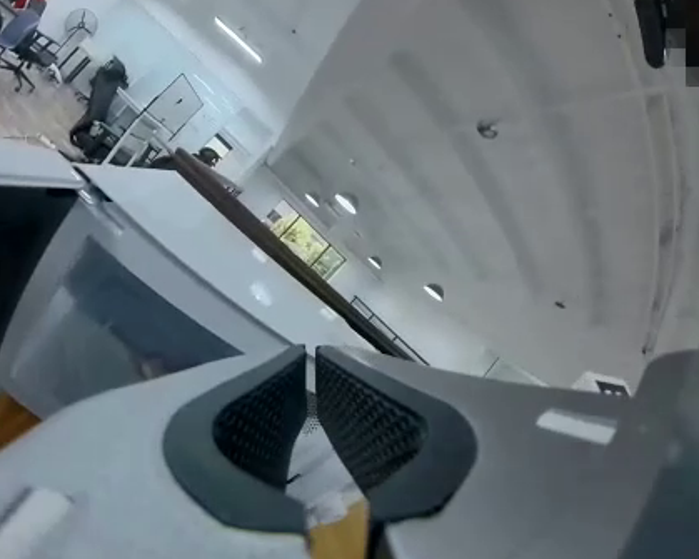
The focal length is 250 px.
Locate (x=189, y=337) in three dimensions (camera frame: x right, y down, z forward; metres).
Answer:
(-0.123, 0.051, 0.176)

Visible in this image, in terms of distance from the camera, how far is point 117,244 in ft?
0.400

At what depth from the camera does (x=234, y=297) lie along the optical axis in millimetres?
173

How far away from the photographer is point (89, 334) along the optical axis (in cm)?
14.1

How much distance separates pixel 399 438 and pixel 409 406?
0.012 metres

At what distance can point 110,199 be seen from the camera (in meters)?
0.107

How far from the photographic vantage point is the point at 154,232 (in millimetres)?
134

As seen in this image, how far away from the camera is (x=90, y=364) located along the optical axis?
153 mm

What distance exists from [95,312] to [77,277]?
0.032 metres

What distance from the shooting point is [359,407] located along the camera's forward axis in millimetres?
90

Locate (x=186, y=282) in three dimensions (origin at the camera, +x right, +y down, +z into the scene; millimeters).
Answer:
(-110, 6, 151)

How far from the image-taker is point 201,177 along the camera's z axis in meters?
0.814

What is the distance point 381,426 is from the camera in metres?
0.081

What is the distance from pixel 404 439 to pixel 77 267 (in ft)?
0.684

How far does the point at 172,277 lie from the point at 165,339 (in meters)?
0.060

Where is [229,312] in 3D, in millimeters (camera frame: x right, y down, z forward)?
(-87, 27, 173)
